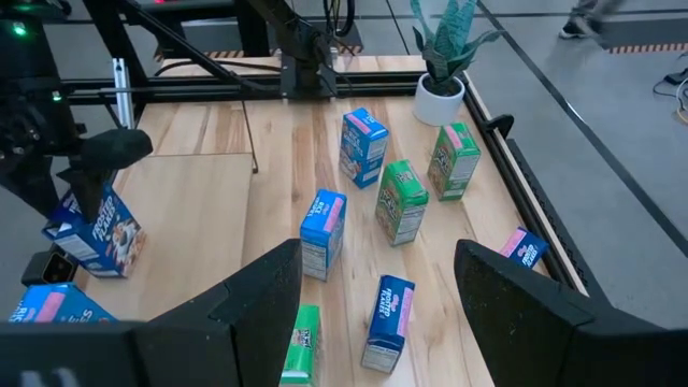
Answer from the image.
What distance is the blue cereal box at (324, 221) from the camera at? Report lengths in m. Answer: 0.45 m
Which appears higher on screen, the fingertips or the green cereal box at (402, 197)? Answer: the green cereal box at (402, 197)
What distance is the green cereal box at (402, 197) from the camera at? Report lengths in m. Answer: 0.49 m
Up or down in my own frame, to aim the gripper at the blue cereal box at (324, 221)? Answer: down
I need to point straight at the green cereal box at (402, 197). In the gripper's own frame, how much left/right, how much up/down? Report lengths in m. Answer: right 0.06 m, down 0.12 m
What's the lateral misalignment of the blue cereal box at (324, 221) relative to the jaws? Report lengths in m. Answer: left 0.04 m
